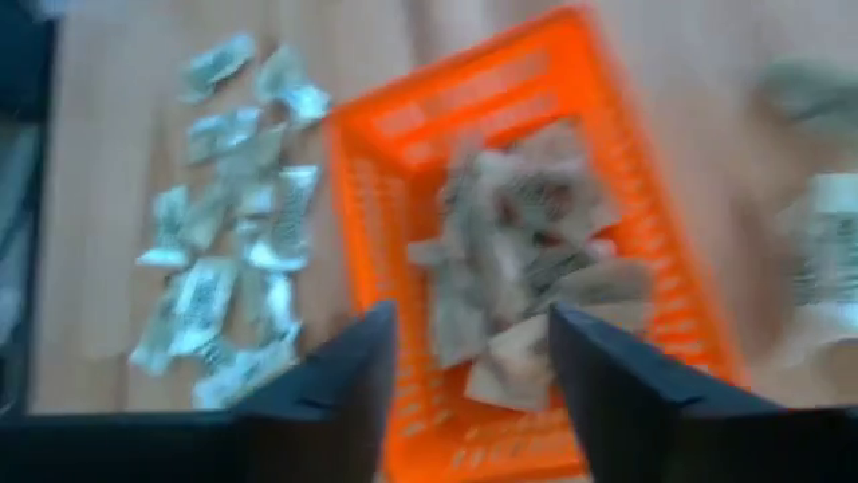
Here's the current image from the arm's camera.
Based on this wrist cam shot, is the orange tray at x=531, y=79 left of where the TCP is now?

No

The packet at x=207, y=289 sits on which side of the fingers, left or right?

Left

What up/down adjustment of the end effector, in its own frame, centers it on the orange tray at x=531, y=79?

Up 5.6 cm

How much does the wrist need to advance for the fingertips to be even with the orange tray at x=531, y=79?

Approximately 10.0 cm

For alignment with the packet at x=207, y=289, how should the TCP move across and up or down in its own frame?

Left 14.5 cm, down 6.0 cm

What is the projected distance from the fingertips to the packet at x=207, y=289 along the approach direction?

Approximately 13.4 cm

